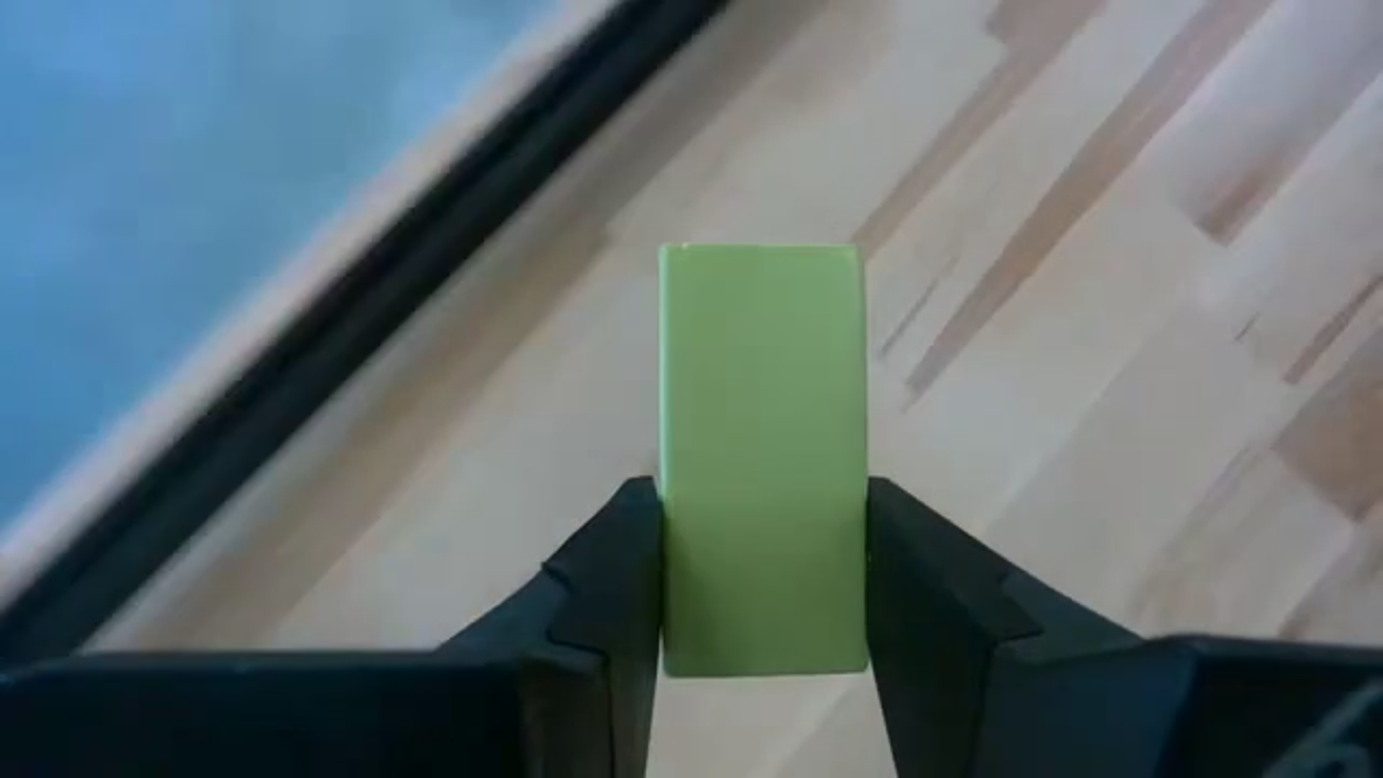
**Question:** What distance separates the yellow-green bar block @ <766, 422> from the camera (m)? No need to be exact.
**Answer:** 0.10 meters

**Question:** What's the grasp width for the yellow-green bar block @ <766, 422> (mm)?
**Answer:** 28 millimeters

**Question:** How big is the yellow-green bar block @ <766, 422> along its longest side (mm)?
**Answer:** 59 millimeters

